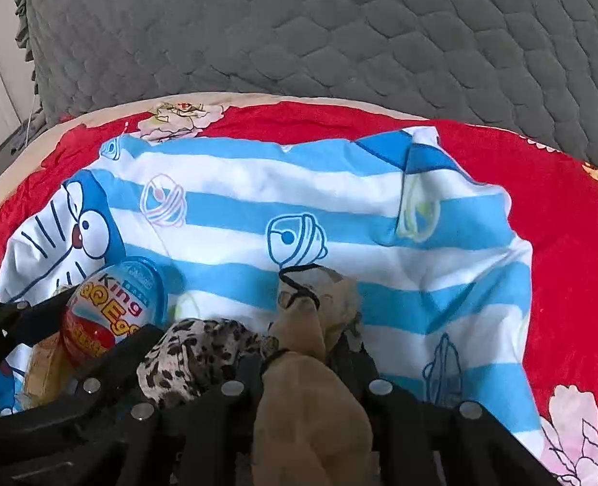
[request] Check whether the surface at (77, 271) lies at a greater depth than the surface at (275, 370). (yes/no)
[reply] yes
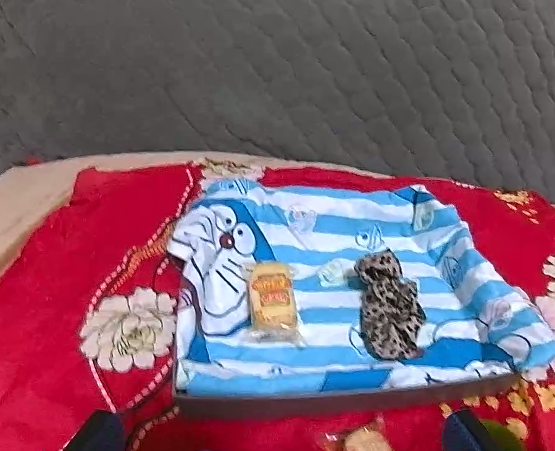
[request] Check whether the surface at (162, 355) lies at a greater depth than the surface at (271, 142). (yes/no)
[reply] no
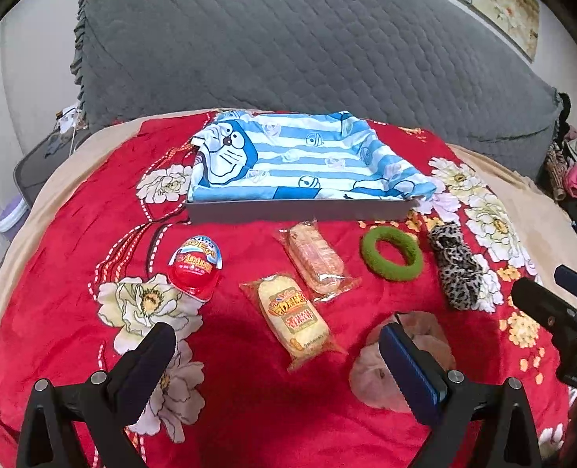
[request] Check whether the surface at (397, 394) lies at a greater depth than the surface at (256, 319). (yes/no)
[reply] no
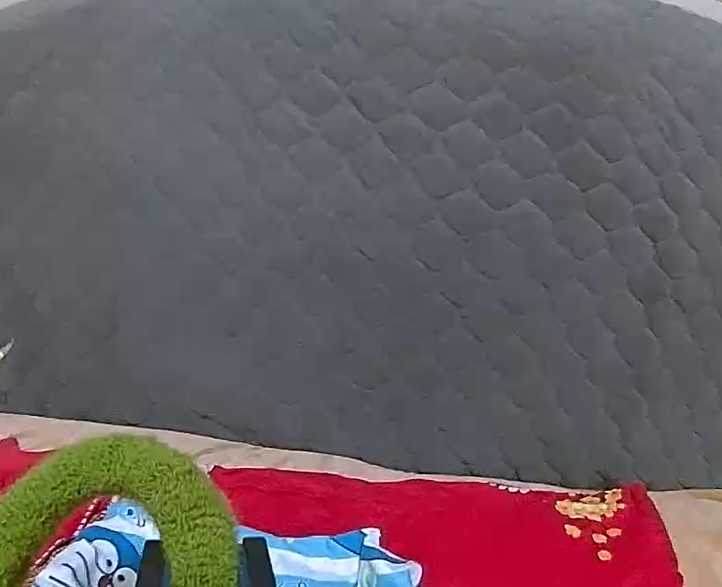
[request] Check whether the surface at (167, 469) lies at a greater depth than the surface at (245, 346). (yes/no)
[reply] no
